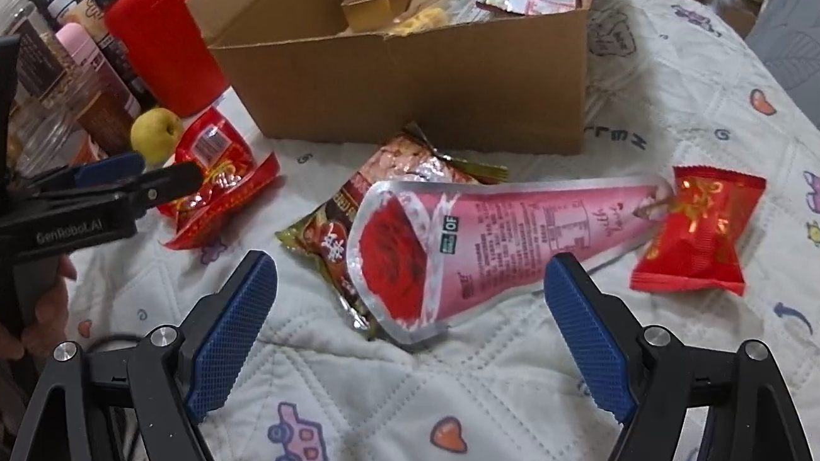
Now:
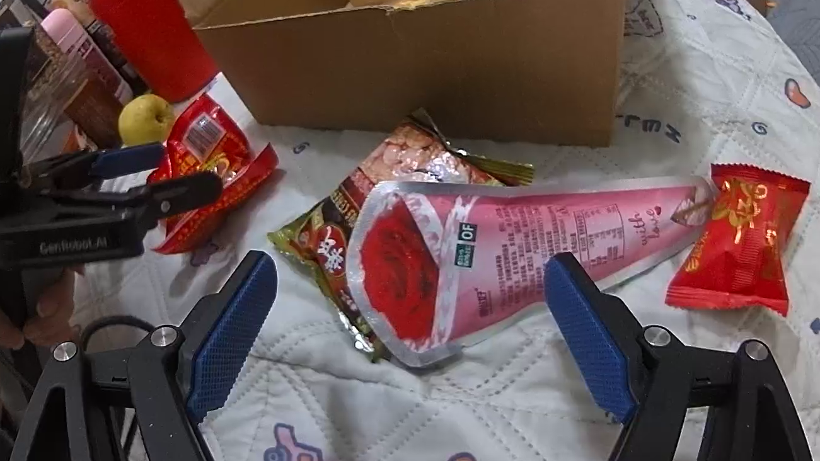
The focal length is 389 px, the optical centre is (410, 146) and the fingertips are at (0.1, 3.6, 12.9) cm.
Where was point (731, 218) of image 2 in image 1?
[687, 211]
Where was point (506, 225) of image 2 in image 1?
[484, 218]
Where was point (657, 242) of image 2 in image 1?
[621, 234]
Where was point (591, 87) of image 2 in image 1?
[560, 103]
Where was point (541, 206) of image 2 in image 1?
[514, 202]
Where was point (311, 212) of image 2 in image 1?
[315, 212]
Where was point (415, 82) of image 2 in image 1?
[407, 100]
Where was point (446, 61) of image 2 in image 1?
[434, 80]
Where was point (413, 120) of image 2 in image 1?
[405, 132]
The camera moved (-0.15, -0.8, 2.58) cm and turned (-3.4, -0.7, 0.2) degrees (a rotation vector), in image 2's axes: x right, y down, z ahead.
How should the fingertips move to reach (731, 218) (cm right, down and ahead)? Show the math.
Match in image 1: (687, 211)
Lens distortion: too large to triangulate
Estimated depth ~ 10.8 cm
Right of the camera ~ 12.1 cm
Down from the camera ~ 2.7 cm
From the fingertips = (right, down, depth) - fingertips = (12.1, 2.7, 10.8) - (0.1, 3.6, 12.9) = (12.0, -0.9, -2.1) cm
If I closed now, would that point be between the fingertips? no
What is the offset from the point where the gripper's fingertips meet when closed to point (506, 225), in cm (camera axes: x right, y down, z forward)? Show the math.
Match in image 1: (484, 218)
Lens distortion: small
With the camera's turn undone = (484, 218) rotated by (3.4, 0.7, -0.2) degrees = (488, 194)
Disparity in y = 194 - 225 = -31 px
Pixels from centre = 194 - 146 = 48 px
Depth = (focal length * move down - pixels from centre * move ahead) / disparity = (389 * (-0.8) - 48 * 2.58) / (-31) = (-311.2 - 123.84) / (-31) = -435.04 / (-31) = 14.0 cm
Right of the camera ~ 3.6 cm
Down from the camera ~ 3.0 cm
From the fingertips = (right, down, depth) - fingertips = (3.6, 3.0, 14.0) - (0.1, 3.6, 12.9) = (3.5, -0.6, 1.1) cm
If I closed now, would that point be between the fingertips? maybe
